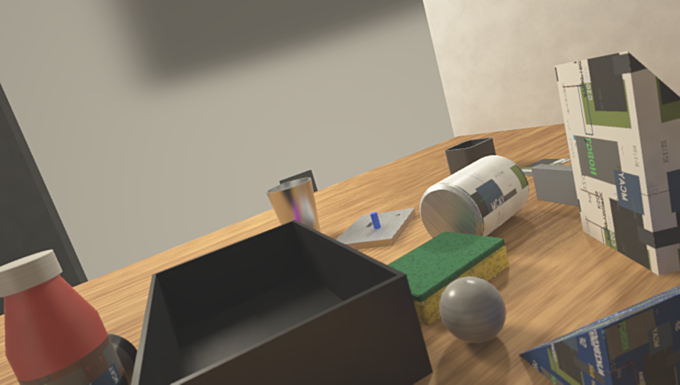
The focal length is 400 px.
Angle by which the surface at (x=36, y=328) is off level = 71 degrees
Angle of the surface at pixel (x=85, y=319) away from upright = 18 degrees
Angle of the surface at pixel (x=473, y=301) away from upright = 43 degrees
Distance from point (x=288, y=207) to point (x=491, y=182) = 11.1 in
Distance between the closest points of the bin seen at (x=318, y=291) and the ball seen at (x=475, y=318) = 0.9 in
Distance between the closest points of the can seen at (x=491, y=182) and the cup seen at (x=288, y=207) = 7.7 in
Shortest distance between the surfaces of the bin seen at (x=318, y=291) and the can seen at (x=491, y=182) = 4.6 in
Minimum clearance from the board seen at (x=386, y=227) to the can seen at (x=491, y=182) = 2.2 in
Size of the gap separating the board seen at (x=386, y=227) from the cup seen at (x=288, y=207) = 2.0 in
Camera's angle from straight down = 79 degrees
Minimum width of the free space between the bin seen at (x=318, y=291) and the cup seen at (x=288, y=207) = 4.4 in
